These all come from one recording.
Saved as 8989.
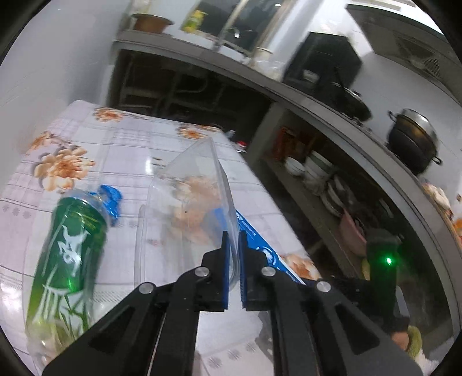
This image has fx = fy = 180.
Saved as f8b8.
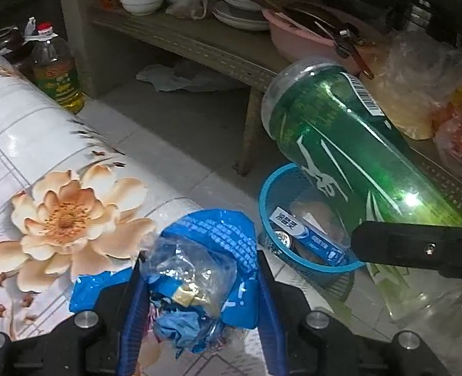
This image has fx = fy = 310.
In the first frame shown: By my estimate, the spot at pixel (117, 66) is 65.1cm from the camera.
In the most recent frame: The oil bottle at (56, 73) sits 83.2cm from the camera.
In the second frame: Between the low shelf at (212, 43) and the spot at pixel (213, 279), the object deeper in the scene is the low shelf at (212, 43).
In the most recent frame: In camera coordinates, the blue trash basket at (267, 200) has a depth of 59.3cm.
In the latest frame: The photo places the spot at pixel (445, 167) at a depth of 44.4cm.
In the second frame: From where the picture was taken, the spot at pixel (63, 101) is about 91.4cm away.
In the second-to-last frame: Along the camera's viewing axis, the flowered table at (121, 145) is 31.4cm out.
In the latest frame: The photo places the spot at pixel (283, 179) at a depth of 62.3cm.
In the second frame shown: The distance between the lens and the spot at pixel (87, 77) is 96.6cm.
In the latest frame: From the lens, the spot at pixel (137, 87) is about 109.0cm away.
